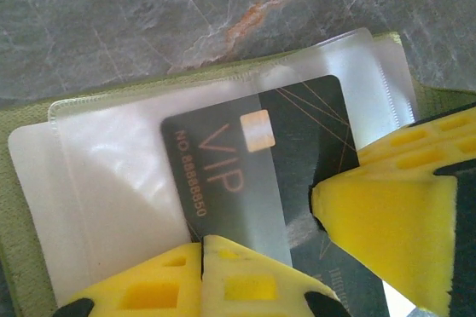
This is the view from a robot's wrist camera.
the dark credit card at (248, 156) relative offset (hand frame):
right 1.2 cm; up 2.3 cm; forward 1.6 cm
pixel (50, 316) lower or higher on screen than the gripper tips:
lower
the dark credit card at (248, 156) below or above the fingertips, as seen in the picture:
above
